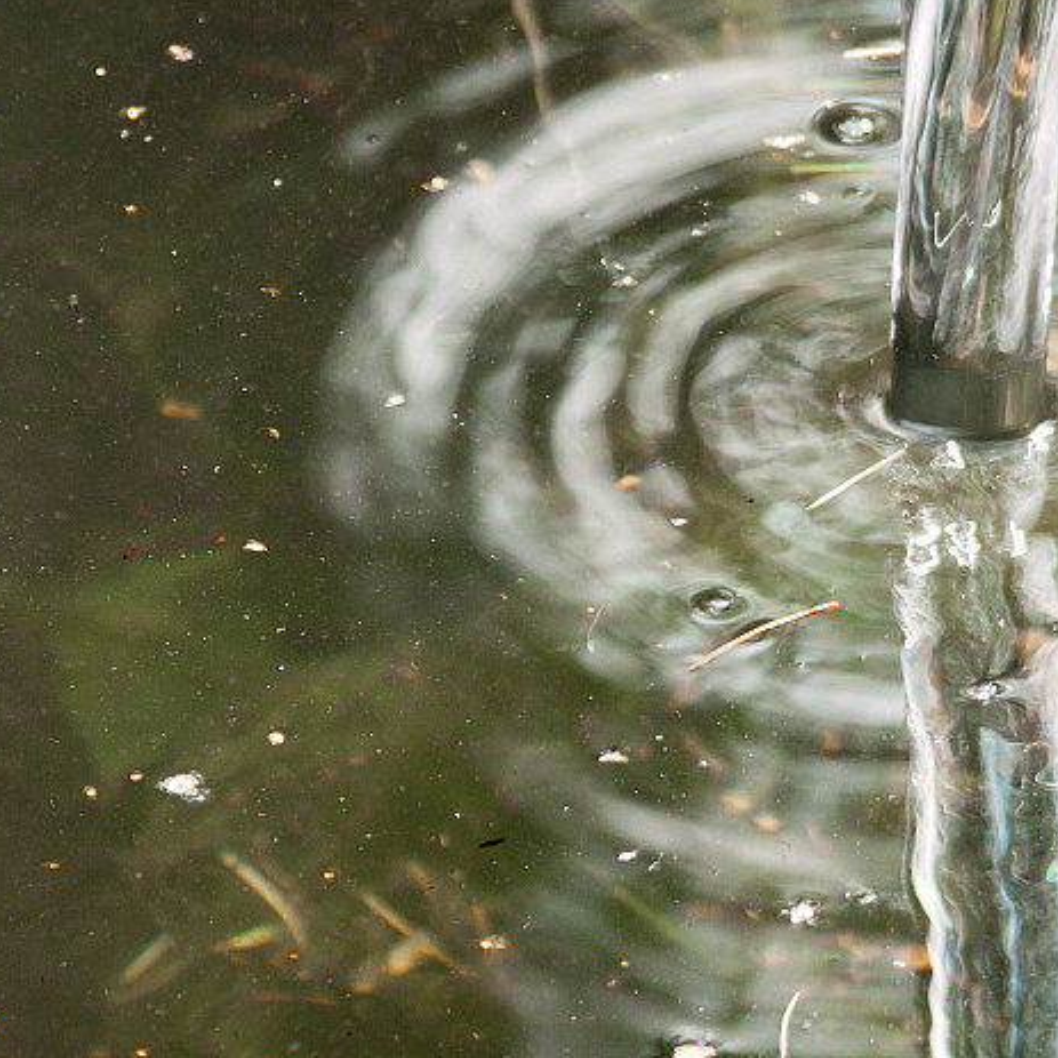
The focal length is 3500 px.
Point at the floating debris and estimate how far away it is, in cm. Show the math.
Position in the image: (762, 631)
Edges: (688, 666), (839, 602)
Span in the image = √((839 − 688)² + (666 − 602)²) = 164 px
Physical span ≈ 2.9 cm
Depth = focal length × physical span ÷ span in the image = 3500 × 2.9 ÷ 164 = 61.9 cm
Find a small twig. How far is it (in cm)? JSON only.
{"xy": [531, 19], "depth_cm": 76.5}
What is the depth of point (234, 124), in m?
0.734
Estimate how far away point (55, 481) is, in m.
0.661
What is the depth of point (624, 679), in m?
0.616
